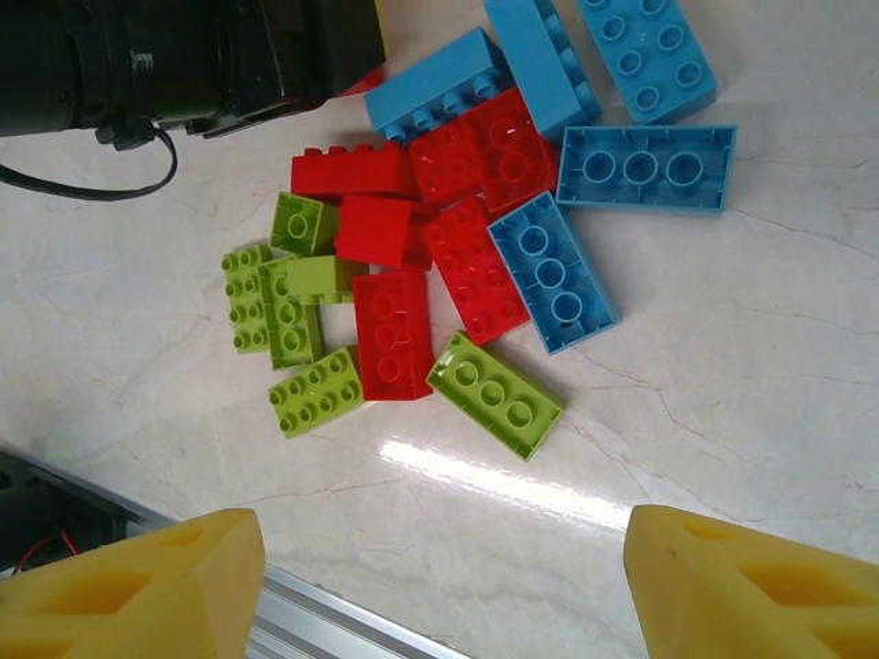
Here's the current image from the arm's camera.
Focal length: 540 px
how much further forward from the jaw tips to the green lego at (495, 393) Answer: about 15.3 centimetres
Need the left-right offset of the green lego at (495, 393) wrt the fingertips. Answer: 2.8 centimetres right
